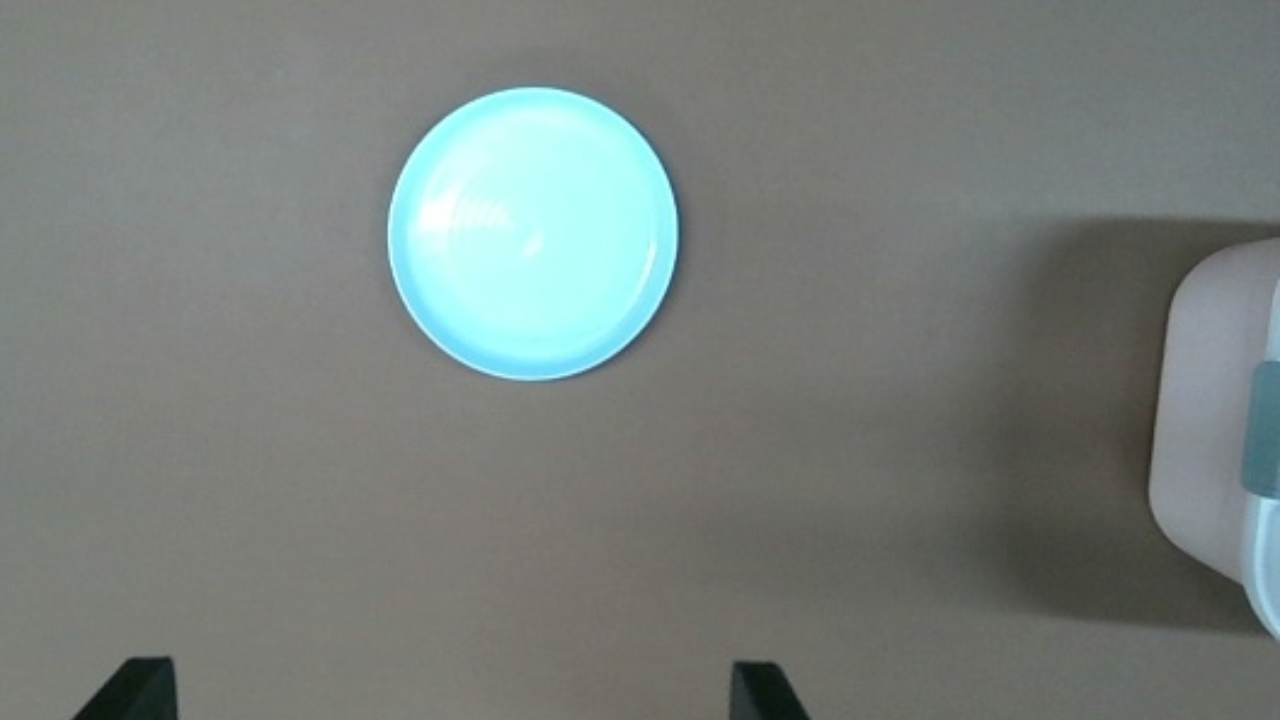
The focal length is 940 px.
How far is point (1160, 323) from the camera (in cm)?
58.7
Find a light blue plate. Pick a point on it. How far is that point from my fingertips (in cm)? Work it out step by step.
Where the fingertips would meet: pixel (453, 714), depth ~ 16.4 cm
Light blue plate: pixel (532, 231), depth ~ 61.3 cm
Ahead = object depth - fingertip depth = 61.3 - 16.4 = 44.9 cm
Right of the fingertips ~ 2.3 cm
Down from the fingertips ~ -14.6 cm
Distance = sqrt(ahead**2 + right**2 + down**2) = sqrt(44.9**2 + 2.3**2 + (-14.6)**2) = 47.3 cm
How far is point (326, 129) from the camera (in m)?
0.628
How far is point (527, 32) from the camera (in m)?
0.611
